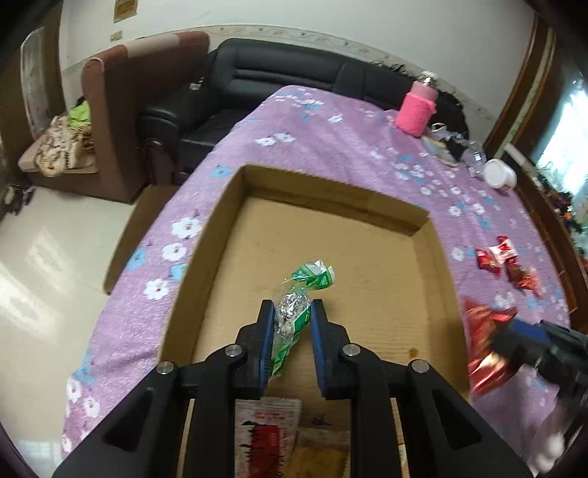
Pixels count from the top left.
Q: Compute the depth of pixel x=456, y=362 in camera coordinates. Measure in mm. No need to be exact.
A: Approx. 132 mm.
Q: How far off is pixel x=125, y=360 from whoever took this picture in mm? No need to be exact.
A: Approx. 107 mm.
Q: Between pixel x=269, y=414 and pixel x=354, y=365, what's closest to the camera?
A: Pixel x=354, y=365.
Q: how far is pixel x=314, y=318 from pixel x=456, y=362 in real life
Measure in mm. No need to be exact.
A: Approx. 142 mm.
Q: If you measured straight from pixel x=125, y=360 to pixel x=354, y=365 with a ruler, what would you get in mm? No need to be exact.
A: Approx. 143 mm.
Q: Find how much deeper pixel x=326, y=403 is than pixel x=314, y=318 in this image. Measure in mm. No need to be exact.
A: Approx. 21 mm.
